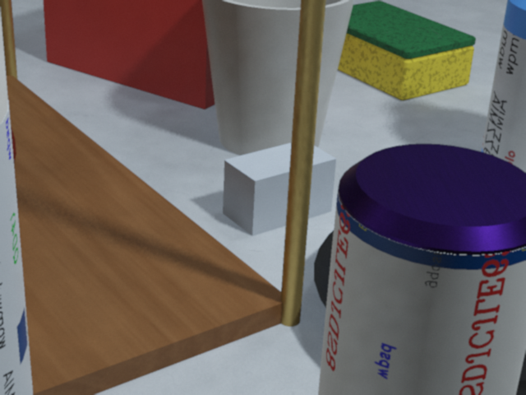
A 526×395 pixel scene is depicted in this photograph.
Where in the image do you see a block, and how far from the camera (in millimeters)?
(268, 187), 462 millimeters

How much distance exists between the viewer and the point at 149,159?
543mm

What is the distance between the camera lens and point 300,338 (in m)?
0.396

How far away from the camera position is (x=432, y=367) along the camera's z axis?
22.5 centimetres

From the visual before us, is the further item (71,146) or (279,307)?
(71,146)

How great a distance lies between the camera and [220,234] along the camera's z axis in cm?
47.0

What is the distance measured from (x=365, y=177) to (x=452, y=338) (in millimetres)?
44

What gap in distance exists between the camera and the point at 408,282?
216 mm

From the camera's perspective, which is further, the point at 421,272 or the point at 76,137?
the point at 76,137

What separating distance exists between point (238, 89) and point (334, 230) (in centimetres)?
30.0

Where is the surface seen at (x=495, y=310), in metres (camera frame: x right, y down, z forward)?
(0.054, 0.026, 0.219)

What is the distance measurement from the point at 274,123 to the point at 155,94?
0.416ft

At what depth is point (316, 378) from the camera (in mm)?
373

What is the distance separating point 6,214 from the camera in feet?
0.719

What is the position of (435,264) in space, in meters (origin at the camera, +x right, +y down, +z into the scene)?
(0.039, 0.015, 0.212)

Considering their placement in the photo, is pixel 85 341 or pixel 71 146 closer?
pixel 85 341

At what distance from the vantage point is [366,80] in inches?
26.17

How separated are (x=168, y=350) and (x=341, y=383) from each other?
142 mm
